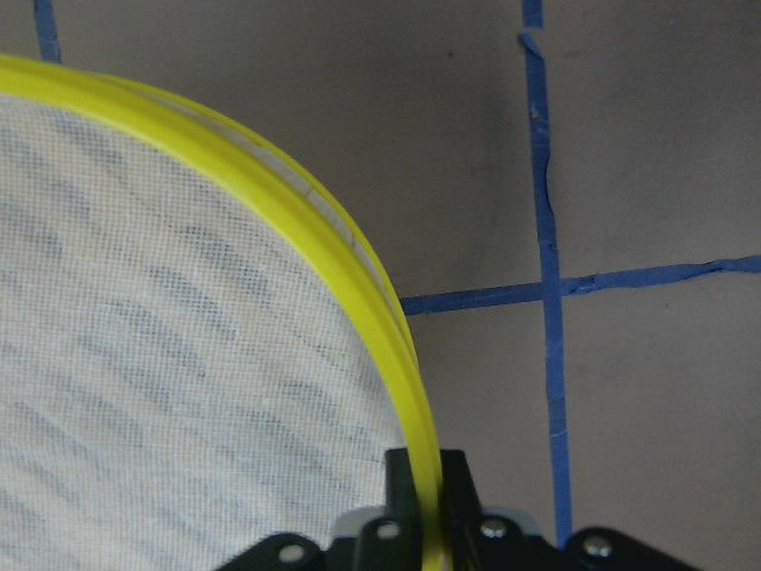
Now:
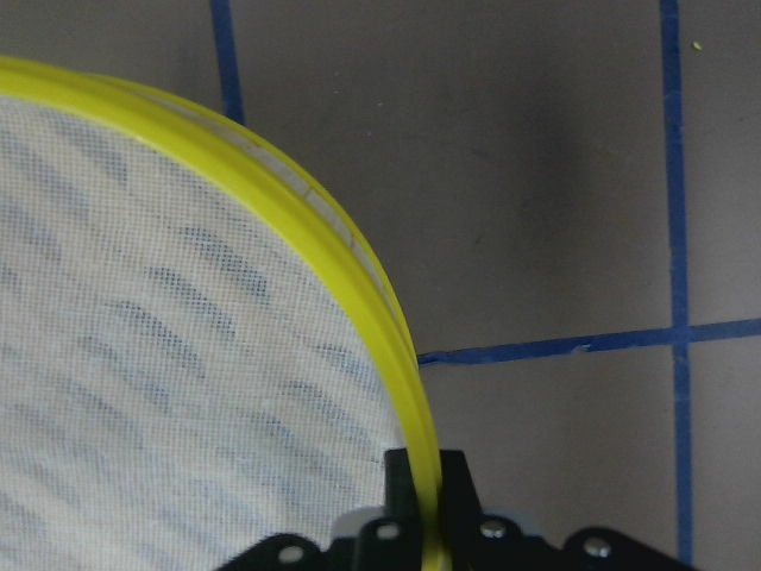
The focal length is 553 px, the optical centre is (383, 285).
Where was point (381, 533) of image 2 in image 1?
on the gripper
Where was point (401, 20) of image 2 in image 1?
out of view
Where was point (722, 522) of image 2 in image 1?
out of view
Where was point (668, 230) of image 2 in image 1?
out of view
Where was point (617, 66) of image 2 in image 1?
out of view
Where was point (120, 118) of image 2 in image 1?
moved
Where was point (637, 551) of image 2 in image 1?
on the gripper
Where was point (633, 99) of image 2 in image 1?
out of view
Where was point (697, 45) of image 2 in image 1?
out of view
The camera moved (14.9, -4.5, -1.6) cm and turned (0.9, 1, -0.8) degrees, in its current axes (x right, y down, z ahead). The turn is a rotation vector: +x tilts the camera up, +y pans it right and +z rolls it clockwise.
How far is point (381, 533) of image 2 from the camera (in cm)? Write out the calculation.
Match in image 1: it moves with the camera, so can't triangulate
Depth by eye ≈ 11.2 cm
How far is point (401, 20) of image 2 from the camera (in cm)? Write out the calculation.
Match in image 1: out of view, so can't triangulate
Depth by eye ≈ 28.9 cm
